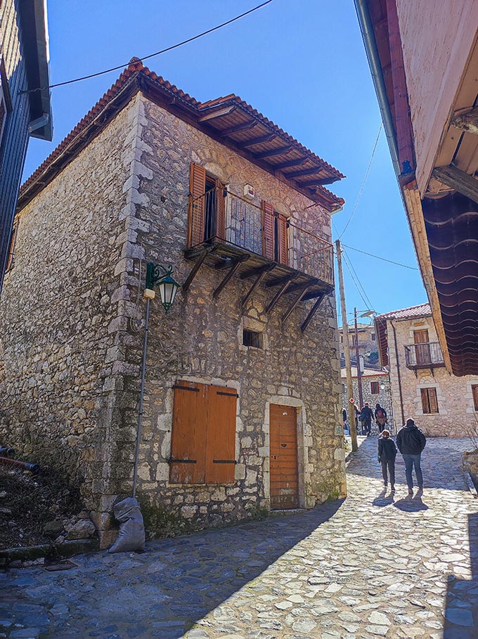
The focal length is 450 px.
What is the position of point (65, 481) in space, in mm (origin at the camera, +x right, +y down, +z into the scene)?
(-2578, 2407, 6602)

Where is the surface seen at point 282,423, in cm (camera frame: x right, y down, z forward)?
(86, 204, 873)

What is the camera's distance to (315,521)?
7457mm

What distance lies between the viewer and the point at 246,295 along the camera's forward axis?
8.48 metres

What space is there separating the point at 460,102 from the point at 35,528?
624 centimetres

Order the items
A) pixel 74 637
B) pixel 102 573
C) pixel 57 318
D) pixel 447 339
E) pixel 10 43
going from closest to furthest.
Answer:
pixel 74 637 < pixel 102 573 < pixel 10 43 < pixel 447 339 < pixel 57 318

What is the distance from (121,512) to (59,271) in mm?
5015

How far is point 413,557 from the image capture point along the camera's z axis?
523cm

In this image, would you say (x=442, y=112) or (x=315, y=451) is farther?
(x=315, y=451)

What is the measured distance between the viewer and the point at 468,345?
7418 millimetres

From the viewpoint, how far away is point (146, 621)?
3.55 m

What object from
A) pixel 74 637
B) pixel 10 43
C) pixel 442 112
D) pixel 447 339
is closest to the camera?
pixel 442 112

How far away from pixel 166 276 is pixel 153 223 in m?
1.06

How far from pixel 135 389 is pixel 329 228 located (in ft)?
23.0

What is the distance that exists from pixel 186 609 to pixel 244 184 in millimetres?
7628

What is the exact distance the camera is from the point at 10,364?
9758 mm

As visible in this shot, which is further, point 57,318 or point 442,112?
point 57,318

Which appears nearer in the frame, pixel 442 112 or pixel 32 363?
pixel 442 112

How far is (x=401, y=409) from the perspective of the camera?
2188 cm

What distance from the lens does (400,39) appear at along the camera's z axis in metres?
3.89

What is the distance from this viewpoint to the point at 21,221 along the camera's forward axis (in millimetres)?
11391

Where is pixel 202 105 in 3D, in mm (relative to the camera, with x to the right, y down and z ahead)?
(-697, -4050, 8414)

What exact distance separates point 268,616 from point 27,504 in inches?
153
